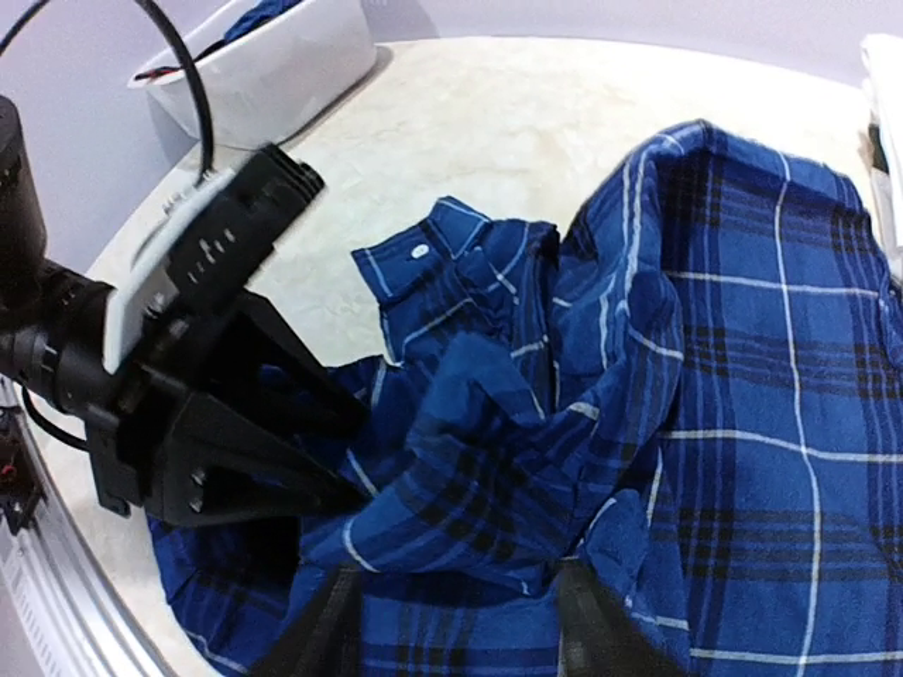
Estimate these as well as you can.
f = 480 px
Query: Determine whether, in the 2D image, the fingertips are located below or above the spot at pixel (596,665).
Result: above
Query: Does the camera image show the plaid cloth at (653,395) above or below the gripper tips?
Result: above
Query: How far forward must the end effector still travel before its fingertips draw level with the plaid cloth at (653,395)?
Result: 9.7cm
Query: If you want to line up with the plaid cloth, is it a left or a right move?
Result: right
